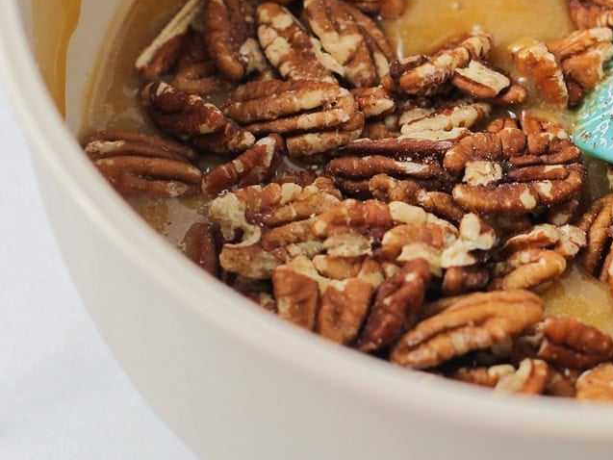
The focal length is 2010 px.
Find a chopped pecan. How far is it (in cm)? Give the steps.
Location: (467, 327)
Edges: (389, 356), (541, 299)
Size in pixels = sqrt((541 - 389)**2 + (356 - 299)**2) = 162 px
Real size ~ 3.1 cm
Depth = focal length * real size / size in pixels = 2010 * 3.1 / 162 = 38.5 cm
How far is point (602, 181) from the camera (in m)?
0.433
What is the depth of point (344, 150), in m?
0.428
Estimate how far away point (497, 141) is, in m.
0.424
